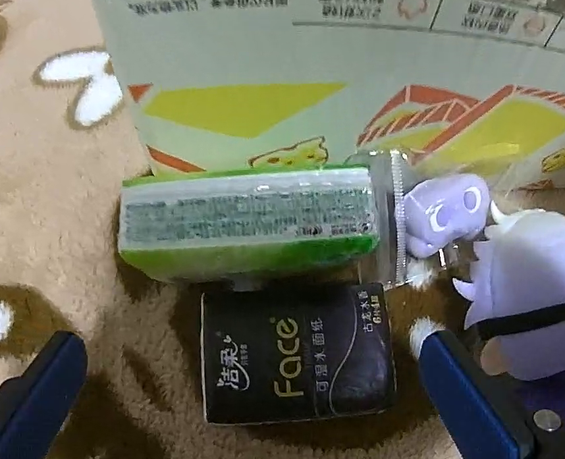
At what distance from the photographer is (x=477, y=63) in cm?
10.1

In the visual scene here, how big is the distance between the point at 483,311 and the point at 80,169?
7.17 inches

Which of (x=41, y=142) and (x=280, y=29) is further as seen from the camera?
(x=41, y=142)

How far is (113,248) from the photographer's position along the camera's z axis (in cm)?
15.8

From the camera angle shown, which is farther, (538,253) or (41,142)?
(41,142)

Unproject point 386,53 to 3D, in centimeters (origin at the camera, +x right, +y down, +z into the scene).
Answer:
(2.8, -4.6, 9.8)

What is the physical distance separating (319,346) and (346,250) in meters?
0.036

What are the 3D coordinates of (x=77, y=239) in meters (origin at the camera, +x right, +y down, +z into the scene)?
(-0.088, 0.005, 0.159)

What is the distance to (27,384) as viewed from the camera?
7.6 cm

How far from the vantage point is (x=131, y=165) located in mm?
173

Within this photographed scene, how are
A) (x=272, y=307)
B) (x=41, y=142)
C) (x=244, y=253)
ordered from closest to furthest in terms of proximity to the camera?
1. (x=244, y=253)
2. (x=272, y=307)
3. (x=41, y=142)

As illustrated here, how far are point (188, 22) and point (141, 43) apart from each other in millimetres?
14

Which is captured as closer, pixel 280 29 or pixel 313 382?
pixel 280 29

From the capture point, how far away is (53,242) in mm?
159

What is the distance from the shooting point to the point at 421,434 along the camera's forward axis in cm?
13.5

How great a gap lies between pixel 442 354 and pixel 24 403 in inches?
4.04

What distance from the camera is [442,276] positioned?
0.162m

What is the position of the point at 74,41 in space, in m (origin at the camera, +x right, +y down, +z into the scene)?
(-0.134, -0.122, 0.219)

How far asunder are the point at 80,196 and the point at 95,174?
1.2cm

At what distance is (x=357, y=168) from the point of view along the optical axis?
119 millimetres

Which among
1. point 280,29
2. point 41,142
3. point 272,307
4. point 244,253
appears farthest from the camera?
point 41,142

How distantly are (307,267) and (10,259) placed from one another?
0.438ft

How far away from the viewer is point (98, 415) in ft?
0.432
